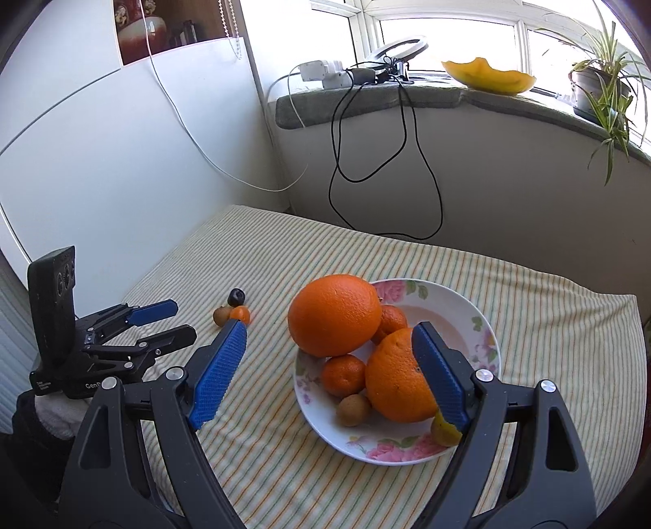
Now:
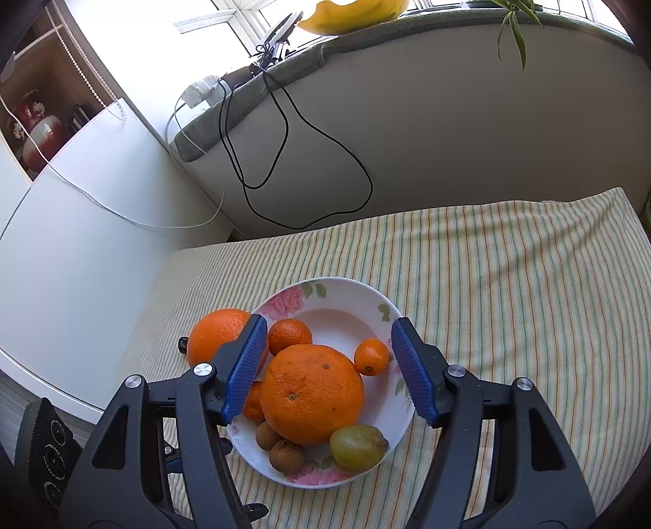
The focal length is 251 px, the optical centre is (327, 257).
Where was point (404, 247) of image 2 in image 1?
[484, 282]
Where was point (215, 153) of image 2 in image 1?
[313, 131]
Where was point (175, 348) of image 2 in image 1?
[217, 297]
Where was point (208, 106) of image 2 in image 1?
[323, 86]
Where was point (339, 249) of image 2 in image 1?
[429, 265]
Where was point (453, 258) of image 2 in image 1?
[518, 303]
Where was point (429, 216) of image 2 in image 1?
[505, 266]
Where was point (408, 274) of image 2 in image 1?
[484, 303]
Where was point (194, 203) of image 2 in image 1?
[266, 167]
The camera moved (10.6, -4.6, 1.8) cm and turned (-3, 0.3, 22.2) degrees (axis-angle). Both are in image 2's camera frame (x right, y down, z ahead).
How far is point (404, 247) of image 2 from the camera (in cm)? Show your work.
Same point in image 1: (484, 282)
Lens distortion: too large to triangulate
Estimated depth ~ 24.2 cm
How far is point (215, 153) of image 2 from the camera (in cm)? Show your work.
Same point in image 1: (313, 131)
Lens distortion: too large to triangulate
Estimated depth ~ 48.1 cm
